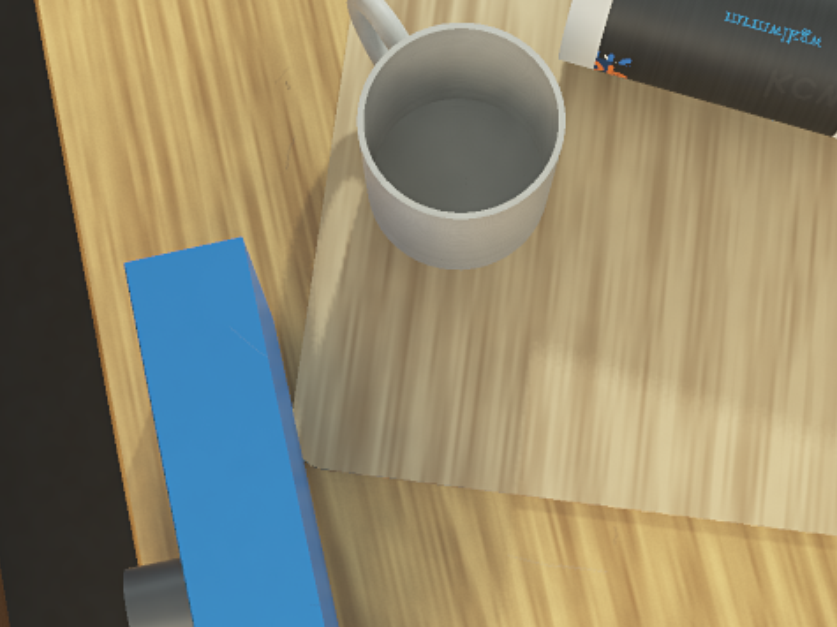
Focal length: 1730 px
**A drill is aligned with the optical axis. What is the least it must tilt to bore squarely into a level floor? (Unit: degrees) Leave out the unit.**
14

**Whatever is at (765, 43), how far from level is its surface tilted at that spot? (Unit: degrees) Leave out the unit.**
34

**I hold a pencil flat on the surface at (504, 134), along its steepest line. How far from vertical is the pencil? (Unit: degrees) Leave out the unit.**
90

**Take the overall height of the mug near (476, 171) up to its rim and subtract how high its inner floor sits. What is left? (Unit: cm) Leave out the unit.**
7.2

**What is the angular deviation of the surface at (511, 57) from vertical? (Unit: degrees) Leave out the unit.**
1

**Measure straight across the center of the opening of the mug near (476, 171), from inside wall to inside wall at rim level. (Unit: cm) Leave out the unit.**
7.3

